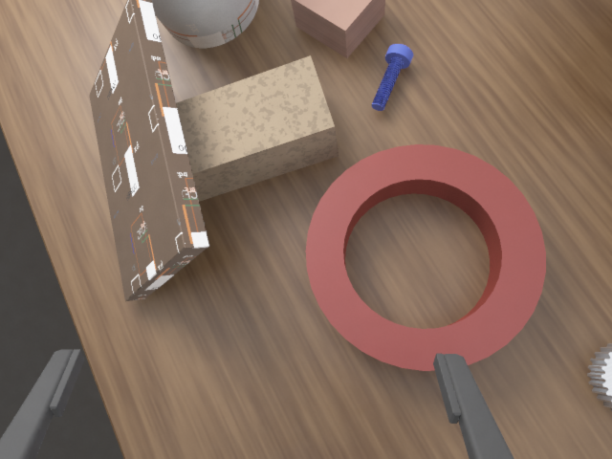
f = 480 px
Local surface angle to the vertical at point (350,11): 90°
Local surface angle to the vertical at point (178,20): 5°
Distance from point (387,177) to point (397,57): 8 cm
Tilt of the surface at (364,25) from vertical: 0°
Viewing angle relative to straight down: 16°
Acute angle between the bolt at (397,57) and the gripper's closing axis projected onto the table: 67°
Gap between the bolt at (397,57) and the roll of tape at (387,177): 3 cm
